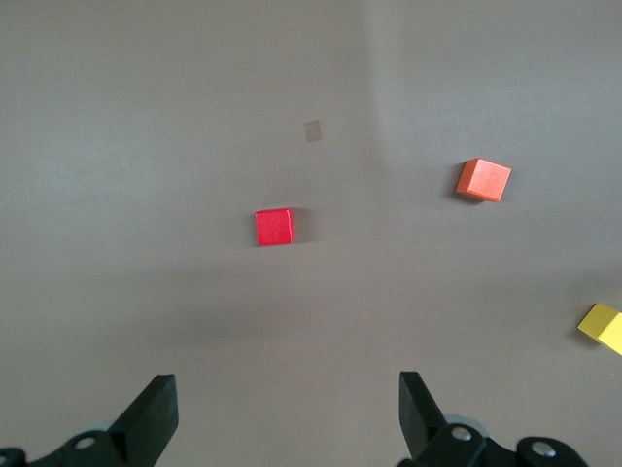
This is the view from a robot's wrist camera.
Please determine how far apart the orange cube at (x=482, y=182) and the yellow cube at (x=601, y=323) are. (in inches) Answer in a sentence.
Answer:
My estimate is 11.1 inches.
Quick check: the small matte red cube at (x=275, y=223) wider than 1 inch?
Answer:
Yes
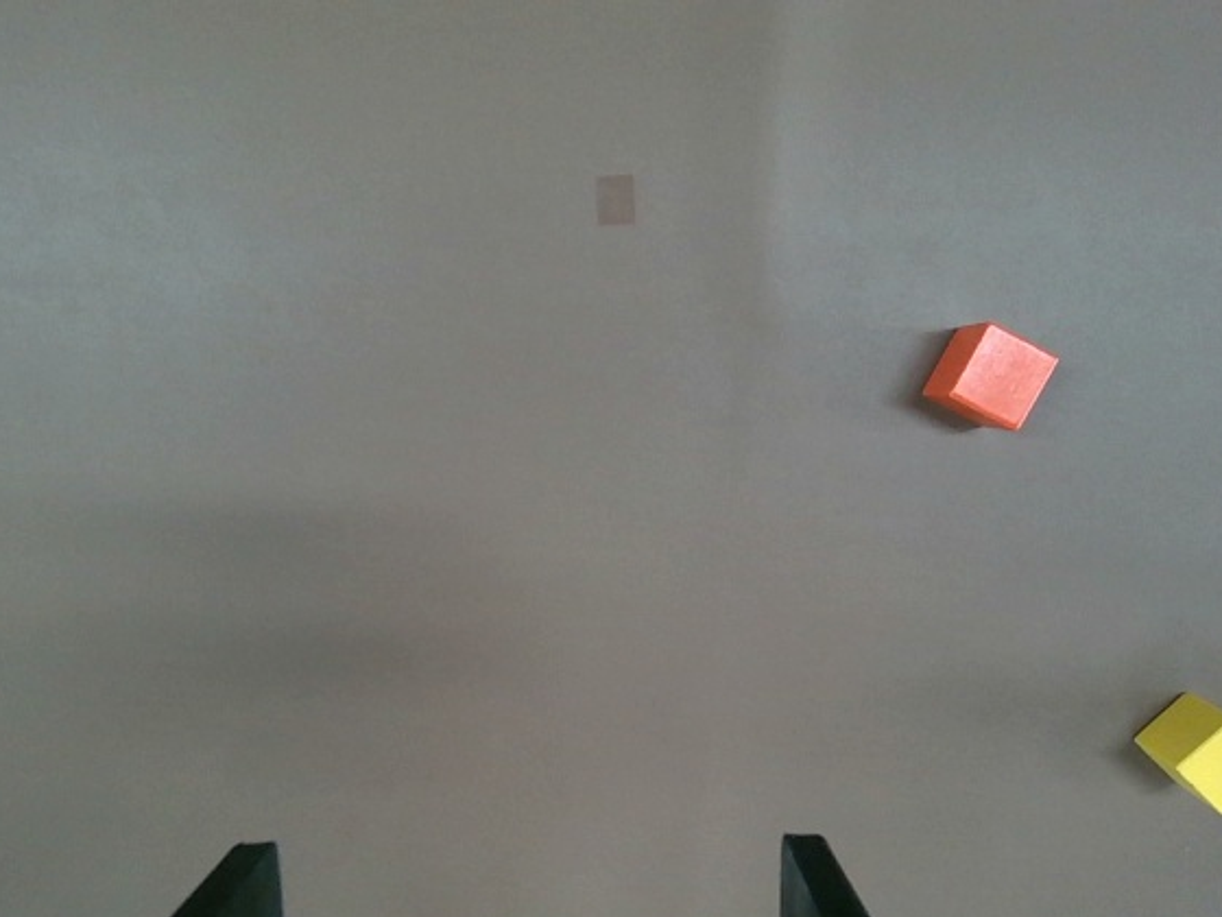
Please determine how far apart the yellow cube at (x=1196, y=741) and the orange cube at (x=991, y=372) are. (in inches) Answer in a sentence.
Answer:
My estimate is 11.2 inches.
